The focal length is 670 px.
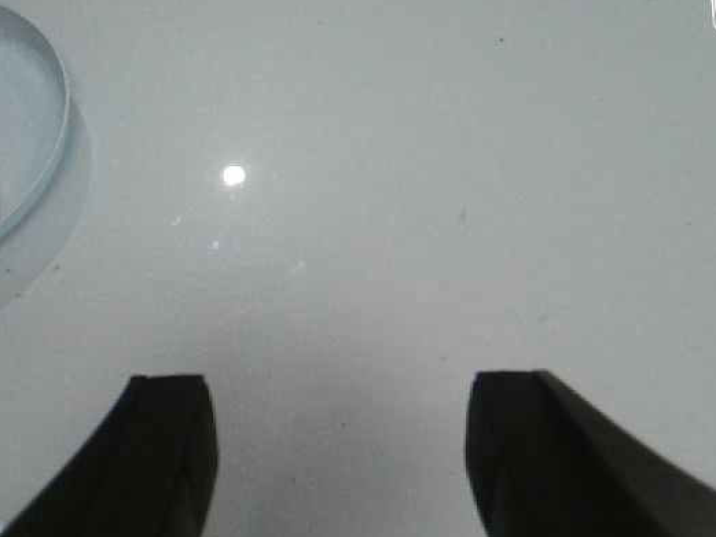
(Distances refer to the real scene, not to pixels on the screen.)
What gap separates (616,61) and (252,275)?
9.27 inches

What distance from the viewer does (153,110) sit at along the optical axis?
1.191 ft

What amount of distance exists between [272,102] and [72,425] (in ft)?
0.63

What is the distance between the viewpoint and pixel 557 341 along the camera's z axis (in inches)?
12.41

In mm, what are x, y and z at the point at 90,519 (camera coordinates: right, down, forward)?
(-31, 29, 77)

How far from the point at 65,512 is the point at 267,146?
29.2 cm

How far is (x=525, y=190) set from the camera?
0.35m

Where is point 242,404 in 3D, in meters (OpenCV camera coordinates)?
(-0.051, 0.060, 0.299)

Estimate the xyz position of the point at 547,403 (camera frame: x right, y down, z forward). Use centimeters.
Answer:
(2.8, 2.0, 10.2)

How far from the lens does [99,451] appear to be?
0.09m

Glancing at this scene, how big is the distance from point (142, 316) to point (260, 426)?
0.08 metres

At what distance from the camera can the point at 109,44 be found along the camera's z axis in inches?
15.05

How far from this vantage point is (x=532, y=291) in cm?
32.5

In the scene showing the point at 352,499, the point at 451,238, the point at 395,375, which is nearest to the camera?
the point at 352,499

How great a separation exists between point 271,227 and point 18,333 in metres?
0.13

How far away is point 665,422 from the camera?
30.2cm

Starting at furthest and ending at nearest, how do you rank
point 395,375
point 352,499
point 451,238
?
point 451,238
point 395,375
point 352,499

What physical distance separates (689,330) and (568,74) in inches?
5.97

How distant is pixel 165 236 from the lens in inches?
13.05

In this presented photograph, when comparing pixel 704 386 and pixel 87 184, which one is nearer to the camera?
pixel 704 386

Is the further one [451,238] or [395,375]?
[451,238]

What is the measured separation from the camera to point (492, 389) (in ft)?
0.35

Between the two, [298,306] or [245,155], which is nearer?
[298,306]
